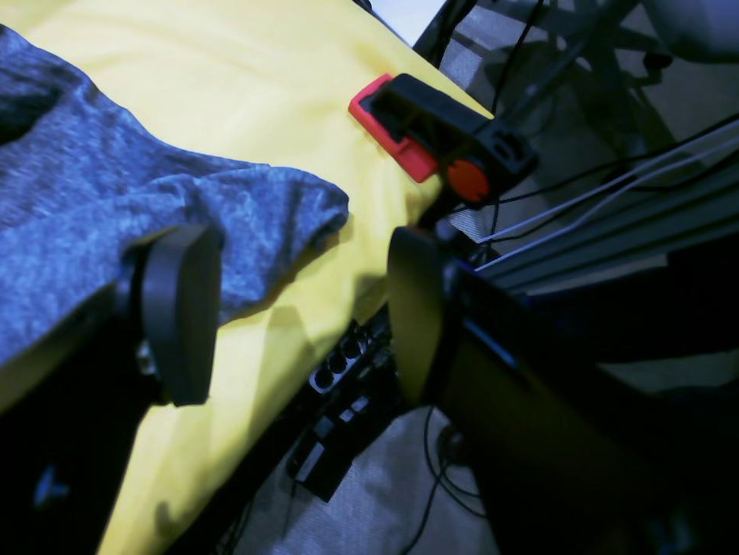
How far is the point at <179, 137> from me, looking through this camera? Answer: 18.8 cm.
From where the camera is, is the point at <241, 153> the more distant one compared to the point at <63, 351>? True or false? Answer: True.
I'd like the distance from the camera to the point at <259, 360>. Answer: 17.5 cm.
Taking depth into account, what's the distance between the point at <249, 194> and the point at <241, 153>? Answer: 3.7 cm.
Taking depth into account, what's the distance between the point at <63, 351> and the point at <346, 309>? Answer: 13.6 cm.
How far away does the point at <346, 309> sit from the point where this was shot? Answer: 19.2 cm.
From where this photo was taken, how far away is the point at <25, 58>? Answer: 16.0 cm.
